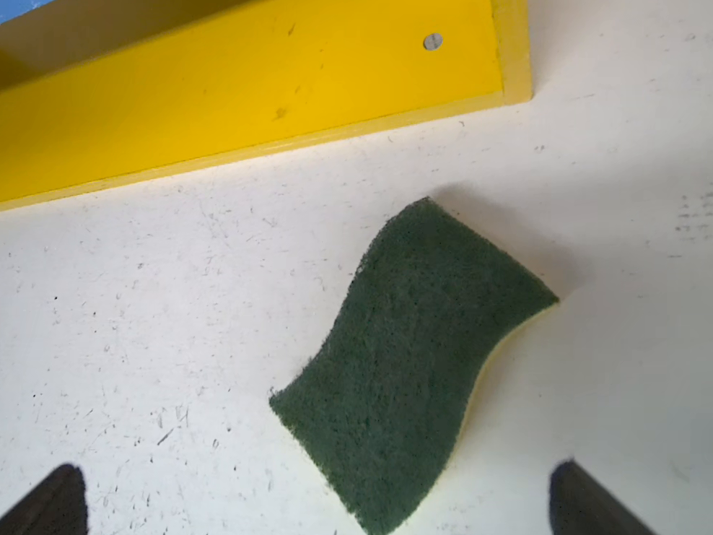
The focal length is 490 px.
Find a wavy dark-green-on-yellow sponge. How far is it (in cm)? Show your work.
Location: (443, 293)
Edges: (326, 478), (486, 239)
Apparent span = sqrt((486 - 326)^2 + (478 - 239)^2) = 288 px
Real span ≈ 11.0 cm
Distance from the camera = focal length * real span / apparent span = 490 * 11.0 / 288 = 18.7 cm
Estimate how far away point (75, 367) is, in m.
0.296
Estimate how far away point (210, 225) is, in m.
0.286
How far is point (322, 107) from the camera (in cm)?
26.5
